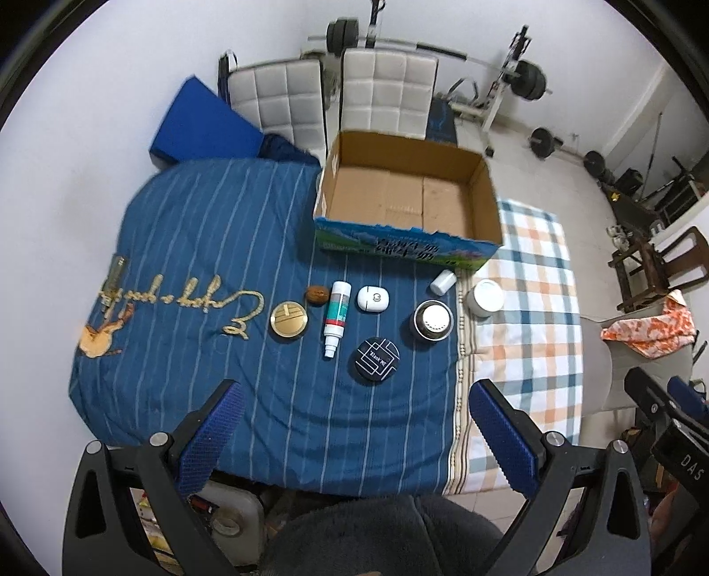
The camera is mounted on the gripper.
(1) Compare the depth of point 249,328 and point 386,181. Which is farther?
1: point 249,328 2: point 386,181
Solution: 2
(2) Compare the depth of point 180,291 and point 552,188. Which is farther?
1: point 180,291 2: point 552,188
Solution: 2
(3) How far does the camera sit from point 380,151?
1: 0.280 metres 2: 0.521 metres
Solution: 2
(4) how far away is point 139,332 from point 180,291
1: 0.136 metres 2: 0.249 metres
Solution: 1
(5) If I drew a straight line from point 249,328 to point 552,188, how long would it be?
1: 1.279 metres 2: 2.276 metres
Solution: 2
(6) depth from camera for point 400,153
1: 0.272 metres 2: 0.518 metres 3: 0.987 metres 4: 0.143 metres
Solution: 2
(7) How far away from the viewer does point 139,332 sit?
1: 0.882 metres 2: 0.444 metres 3: 0.223 metres
Solution: 2
